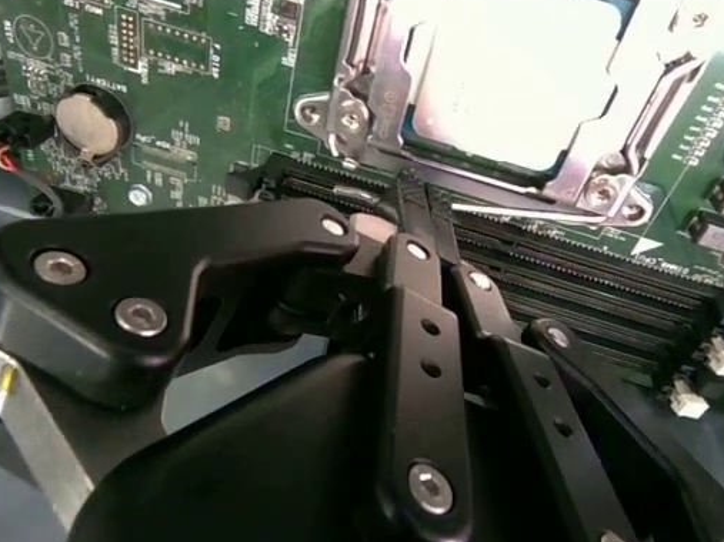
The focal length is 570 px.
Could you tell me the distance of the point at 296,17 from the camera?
14.2 centimetres

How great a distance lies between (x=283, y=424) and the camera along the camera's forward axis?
73mm

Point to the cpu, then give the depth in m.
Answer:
(516, 59), 0.130 m

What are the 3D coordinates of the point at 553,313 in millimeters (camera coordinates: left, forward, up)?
(-61, 180, -13)

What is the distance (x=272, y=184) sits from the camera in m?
0.158

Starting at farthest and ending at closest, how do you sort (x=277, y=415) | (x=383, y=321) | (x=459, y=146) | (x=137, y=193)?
(x=137, y=193) > (x=459, y=146) > (x=383, y=321) > (x=277, y=415)

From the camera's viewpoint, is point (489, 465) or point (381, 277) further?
point (381, 277)

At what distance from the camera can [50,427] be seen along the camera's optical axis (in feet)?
0.220

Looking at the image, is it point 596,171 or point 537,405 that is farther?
point 596,171

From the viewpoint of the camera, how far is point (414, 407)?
0.074m

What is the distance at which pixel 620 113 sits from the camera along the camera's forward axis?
134mm

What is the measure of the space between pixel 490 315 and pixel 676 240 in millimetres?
80

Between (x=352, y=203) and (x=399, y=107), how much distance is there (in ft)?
0.112

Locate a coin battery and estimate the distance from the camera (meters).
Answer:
(89,121), 0.169 meters

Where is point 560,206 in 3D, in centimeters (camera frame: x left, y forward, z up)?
(-5.5, 15.6, 1.8)

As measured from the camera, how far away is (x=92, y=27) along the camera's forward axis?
156 millimetres

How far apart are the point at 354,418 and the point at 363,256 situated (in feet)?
0.141

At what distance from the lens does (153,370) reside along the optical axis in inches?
2.71

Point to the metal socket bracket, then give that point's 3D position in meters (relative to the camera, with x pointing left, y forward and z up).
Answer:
[359,69], at (0.001, 0.141, 0.051)

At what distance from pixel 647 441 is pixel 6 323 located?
9.5 centimetres
